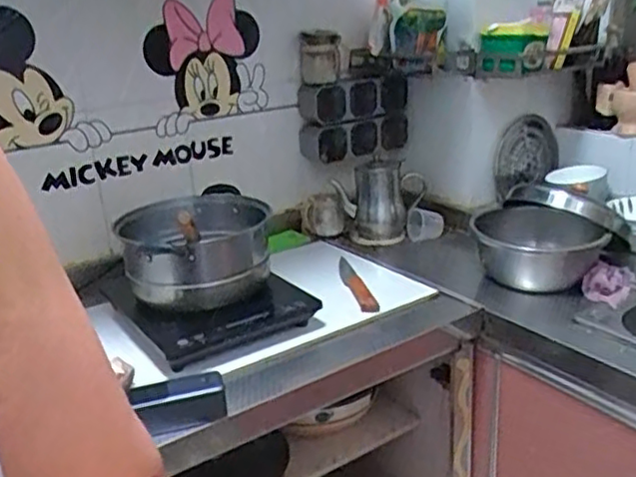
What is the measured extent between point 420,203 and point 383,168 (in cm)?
16.7

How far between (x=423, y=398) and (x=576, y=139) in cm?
80.6

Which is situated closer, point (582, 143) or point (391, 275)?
point (391, 275)

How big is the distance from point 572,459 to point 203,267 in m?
0.715

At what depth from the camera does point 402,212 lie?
58.99 inches

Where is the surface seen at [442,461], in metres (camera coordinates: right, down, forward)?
(0.262, 0.468, 1.385)

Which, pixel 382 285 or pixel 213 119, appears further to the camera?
pixel 213 119

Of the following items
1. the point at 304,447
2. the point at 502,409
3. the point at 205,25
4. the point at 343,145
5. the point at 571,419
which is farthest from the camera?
the point at 343,145

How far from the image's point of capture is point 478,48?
1.501 m

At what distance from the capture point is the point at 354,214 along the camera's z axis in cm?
154.5

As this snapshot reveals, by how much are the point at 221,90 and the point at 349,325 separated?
2.176 feet

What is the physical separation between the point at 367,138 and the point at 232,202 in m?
0.606

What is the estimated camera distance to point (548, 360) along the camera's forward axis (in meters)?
1.099

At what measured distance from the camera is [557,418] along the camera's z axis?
1120 mm

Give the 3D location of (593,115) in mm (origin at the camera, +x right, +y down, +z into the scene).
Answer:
(712, -319, 1707)

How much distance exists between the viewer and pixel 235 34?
1.502 m

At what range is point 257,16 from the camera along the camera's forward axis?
1.525 m

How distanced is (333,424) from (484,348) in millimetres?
357

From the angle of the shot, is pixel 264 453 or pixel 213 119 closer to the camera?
pixel 264 453

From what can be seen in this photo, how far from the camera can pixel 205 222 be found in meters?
1.258

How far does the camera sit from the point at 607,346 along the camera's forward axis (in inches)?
41.22

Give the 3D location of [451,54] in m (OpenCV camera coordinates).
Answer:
(0.313, -0.432, 1.547)

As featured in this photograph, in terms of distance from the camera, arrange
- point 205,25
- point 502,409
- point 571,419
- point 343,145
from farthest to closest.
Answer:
1. point 343,145
2. point 205,25
3. point 502,409
4. point 571,419
